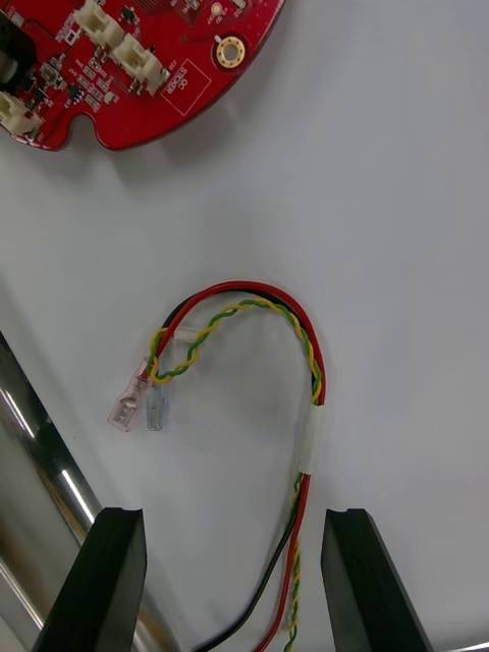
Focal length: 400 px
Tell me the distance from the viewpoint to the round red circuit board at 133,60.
about 8.2 centimeters

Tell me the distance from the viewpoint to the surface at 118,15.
about 8.5 centimeters

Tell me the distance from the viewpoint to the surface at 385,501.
about 13.4 centimeters

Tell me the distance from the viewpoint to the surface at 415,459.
about 12.8 centimeters

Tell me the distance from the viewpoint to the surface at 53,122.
about 9.2 centimeters

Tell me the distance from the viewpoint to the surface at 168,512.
about 14.0 centimeters

